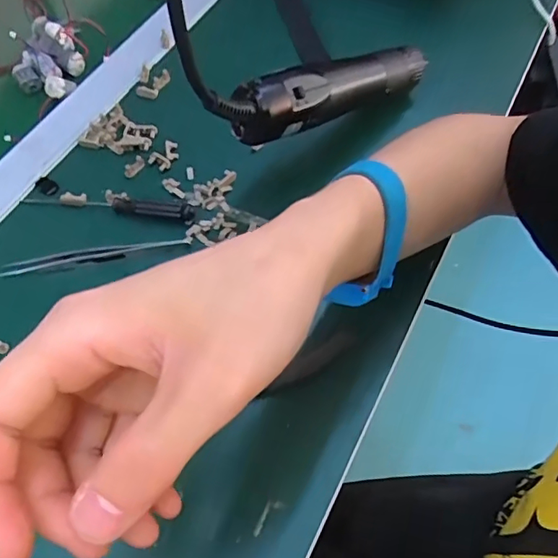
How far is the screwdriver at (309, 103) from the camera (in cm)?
35.2
